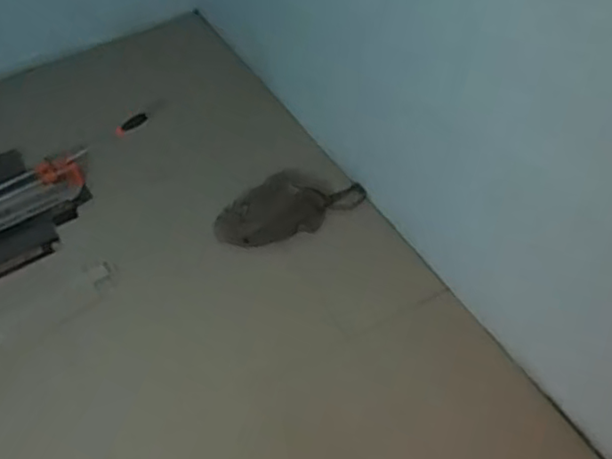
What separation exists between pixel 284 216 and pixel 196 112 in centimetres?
54.0

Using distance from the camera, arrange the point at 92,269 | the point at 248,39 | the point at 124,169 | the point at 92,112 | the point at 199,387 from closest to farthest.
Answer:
the point at 199,387, the point at 92,269, the point at 124,169, the point at 92,112, the point at 248,39

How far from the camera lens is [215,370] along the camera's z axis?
1491 mm

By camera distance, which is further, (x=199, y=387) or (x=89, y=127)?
(x=89, y=127)

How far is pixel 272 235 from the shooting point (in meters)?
1.742

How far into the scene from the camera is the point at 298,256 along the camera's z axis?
1683 mm

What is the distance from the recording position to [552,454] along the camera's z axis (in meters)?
1.241

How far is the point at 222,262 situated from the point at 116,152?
0.510 m

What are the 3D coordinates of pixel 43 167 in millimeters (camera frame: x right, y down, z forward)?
(-768, -181, 1917)

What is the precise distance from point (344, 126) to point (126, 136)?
25.22 inches

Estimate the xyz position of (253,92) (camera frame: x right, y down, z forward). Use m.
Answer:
(-0.170, -0.445, 2.154)

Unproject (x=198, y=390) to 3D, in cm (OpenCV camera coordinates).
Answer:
(-23.9, 35.8, 147.2)

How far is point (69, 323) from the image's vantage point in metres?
1.620

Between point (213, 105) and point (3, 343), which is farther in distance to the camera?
point (213, 105)

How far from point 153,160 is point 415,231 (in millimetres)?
771

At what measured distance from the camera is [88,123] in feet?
6.789

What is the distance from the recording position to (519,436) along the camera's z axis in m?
1.269

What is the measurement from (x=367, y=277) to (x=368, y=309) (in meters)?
0.100

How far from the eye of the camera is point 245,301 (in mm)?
1601

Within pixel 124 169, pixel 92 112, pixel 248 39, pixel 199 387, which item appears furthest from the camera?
pixel 248 39

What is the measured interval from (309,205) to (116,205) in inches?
21.37

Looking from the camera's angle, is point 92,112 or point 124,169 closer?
point 124,169

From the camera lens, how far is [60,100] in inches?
82.99
